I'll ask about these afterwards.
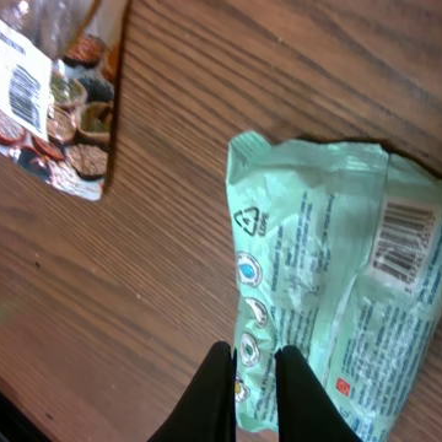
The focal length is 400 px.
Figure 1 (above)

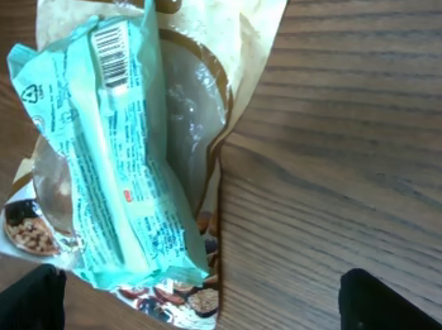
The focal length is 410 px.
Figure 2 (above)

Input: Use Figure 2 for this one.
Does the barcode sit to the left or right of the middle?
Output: left
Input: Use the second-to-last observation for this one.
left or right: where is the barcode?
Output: right
